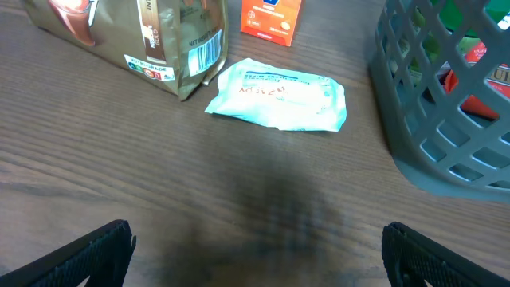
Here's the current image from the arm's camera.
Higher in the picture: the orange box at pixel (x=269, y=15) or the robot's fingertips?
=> the orange box at pixel (x=269, y=15)
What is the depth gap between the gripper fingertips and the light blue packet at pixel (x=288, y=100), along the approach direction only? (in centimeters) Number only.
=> 15.8
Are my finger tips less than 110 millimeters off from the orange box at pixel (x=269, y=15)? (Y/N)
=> N
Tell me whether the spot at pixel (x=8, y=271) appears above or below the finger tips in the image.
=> below
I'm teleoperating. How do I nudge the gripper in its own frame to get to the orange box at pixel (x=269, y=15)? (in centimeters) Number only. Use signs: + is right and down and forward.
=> [+1.5, -7.5, +26.6]
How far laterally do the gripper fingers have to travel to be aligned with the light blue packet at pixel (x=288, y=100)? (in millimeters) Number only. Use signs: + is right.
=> +28
